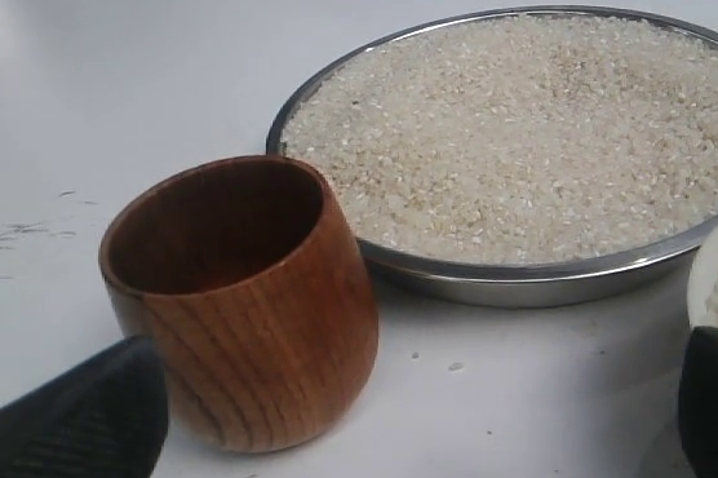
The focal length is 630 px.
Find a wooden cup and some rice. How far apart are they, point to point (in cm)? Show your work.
Wooden cup: at (234, 264), depth ≈ 22.5 cm
Rice: at (518, 140), depth ≈ 28.0 cm
Offset in the image plane ≈ 12.1 cm
Depth offset = 28.0 − 22.5 = 5.5 cm
Distance = √(offset in the image plane² + depth offset²) = √(12.1² + 5.5²) = 13.3 cm
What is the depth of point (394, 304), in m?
0.256
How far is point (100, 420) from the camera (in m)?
0.086
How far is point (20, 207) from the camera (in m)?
0.349
